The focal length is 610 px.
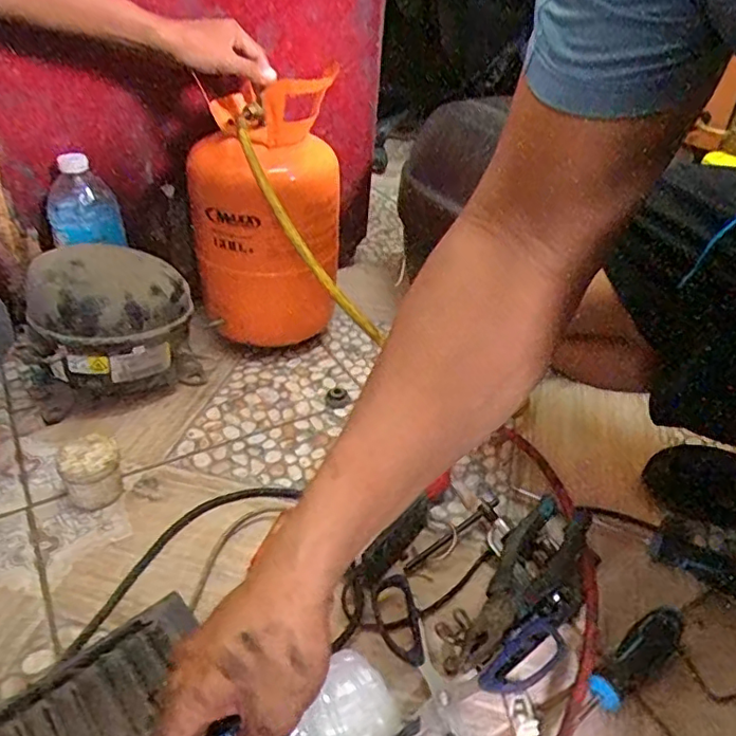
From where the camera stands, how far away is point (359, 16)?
2.751 feet

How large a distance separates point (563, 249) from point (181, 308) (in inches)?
18.82

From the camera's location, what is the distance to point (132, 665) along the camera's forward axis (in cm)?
45.9

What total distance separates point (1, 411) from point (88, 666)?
376 millimetres

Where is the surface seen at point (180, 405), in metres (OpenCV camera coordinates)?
(-0.229, 0.046, 0.743)

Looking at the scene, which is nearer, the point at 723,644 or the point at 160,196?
the point at 723,644

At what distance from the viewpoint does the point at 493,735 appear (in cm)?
46.7

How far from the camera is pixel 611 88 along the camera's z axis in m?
0.290

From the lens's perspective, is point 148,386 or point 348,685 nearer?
point 348,685

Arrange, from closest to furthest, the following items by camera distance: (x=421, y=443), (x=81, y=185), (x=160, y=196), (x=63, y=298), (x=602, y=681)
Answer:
(x=421, y=443) < (x=602, y=681) < (x=63, y=298) < (x=81, y=185) < (x=160, y=196)

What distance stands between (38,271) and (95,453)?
20.3 centimetres

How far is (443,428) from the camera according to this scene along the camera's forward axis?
35.0 cm

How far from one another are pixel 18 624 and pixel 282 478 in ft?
0.877

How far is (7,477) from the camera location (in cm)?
63.9

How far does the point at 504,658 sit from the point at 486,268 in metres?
0.328

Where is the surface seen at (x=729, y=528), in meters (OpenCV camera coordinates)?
(0.365, 0.162, 0.614)

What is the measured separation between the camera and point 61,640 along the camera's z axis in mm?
502

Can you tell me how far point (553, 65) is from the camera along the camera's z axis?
0.301 meters

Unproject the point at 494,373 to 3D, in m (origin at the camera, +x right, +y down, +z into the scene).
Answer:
(0.074, 0.003, 0.358)

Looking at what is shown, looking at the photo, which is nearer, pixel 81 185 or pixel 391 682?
pixel 391 682

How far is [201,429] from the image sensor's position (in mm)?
710

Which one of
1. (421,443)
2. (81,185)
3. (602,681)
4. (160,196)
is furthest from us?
(160,196)

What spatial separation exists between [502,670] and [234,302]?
500mm
